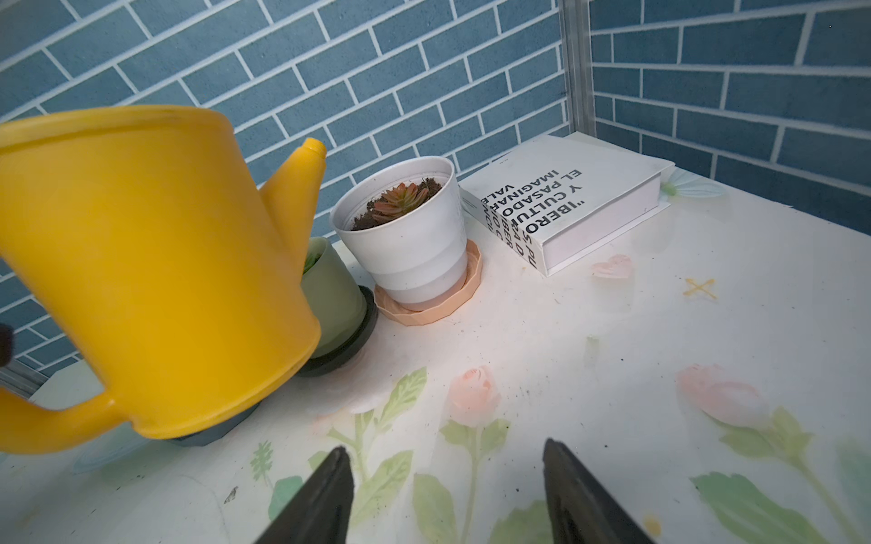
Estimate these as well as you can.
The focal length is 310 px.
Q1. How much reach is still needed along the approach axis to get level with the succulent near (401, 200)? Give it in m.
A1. 0.253 m.

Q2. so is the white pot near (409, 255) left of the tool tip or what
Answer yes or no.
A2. Yes.

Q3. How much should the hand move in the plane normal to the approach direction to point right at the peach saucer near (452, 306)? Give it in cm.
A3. 1.2 cm to the right; 8.1 cm down.

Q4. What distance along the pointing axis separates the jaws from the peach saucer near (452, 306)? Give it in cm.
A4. 22.2 cm.

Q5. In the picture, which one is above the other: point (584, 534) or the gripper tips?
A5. The gripper tips.

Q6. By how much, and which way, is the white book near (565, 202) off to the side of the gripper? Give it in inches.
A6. 5.3 in to the right.

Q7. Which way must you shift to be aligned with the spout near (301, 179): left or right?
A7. Left.

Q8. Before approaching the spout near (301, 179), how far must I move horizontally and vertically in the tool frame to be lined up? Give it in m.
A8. 0.092 m to the left; 0.055 m up.

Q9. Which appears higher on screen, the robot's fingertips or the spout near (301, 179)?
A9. The spout near (301, 179).

